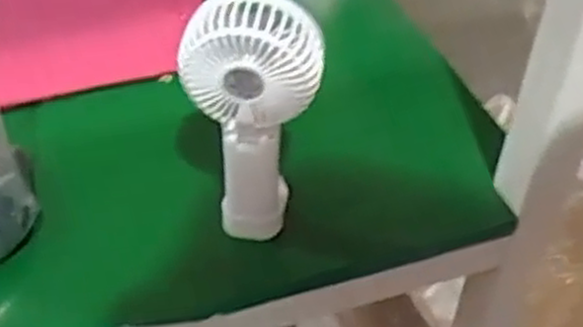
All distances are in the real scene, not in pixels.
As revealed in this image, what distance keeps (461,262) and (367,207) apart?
0.274 ft

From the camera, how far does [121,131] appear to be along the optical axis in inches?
25.98

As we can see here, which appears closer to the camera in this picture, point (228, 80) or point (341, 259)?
point (228, 80)

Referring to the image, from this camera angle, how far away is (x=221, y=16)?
0.48m

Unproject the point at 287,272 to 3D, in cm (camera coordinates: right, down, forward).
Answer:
(-0.4, 8.0, 58.7)

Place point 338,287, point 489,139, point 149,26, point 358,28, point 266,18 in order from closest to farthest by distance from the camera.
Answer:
point 266,18
point 338,287
point 489,139
point 149,26
point 358,28

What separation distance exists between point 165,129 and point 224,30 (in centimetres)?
21.9

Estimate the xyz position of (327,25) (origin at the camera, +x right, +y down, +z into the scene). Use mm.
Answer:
(38, -149, 861)

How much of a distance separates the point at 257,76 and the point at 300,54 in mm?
29

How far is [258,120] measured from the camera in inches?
19.65

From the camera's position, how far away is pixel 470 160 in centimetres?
68.5

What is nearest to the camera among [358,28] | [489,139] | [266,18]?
[266,18]

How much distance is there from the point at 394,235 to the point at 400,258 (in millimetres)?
21

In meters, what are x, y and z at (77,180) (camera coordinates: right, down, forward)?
(-0.173, 0.014, 0.629)

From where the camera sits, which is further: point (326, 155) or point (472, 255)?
point (326, 155)

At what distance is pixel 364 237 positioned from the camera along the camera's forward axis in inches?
24.25

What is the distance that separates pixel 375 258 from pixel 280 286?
0.08 meters

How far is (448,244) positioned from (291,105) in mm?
196

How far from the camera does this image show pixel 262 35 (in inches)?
17.96

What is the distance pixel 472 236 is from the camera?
619 mm

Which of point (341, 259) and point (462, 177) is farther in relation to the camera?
point (462, 177)

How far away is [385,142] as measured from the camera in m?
0.73

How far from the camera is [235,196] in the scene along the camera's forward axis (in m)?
0.57
